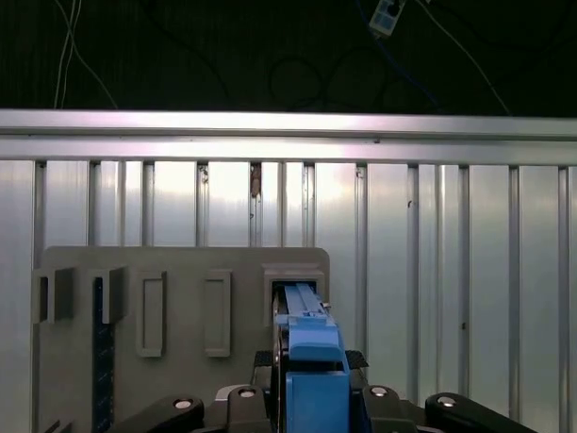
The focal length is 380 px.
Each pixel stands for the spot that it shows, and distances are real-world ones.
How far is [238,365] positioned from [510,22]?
1.365 m

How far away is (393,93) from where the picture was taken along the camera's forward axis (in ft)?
3.773

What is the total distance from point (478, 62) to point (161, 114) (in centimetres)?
118.8

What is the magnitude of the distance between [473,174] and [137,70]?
110.4cm

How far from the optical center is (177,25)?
1.128m

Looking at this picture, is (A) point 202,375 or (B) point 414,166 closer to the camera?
(A) point 202,375

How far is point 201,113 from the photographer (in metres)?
0.281

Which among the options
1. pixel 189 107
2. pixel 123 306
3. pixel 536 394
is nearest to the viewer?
pixel 123 306

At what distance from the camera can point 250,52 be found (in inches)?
44.64

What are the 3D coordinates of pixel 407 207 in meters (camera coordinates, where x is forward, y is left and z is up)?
(0.291, -0.092, 0.007)

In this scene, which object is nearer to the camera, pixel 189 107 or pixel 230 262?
pixel 230 262

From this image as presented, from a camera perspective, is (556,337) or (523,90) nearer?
(556,337)

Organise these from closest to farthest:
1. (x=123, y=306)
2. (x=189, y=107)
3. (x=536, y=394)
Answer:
(x=123, y=306) → (x=536, y=394) → (x=189, y=107)

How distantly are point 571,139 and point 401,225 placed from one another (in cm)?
15.2

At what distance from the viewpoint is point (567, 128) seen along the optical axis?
0.292 m

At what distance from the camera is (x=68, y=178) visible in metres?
0.275

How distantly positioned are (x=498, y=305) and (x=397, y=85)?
3.266ft

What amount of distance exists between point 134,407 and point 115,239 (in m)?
0.122

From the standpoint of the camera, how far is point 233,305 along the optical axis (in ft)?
0.877

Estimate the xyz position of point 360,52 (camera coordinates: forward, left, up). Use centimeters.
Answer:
(114.5, -21.9, 50.0)

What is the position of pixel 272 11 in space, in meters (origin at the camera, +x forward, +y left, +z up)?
(1.139, 0.048, 0.622)

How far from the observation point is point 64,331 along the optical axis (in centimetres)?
26.3

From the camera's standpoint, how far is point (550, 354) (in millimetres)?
290
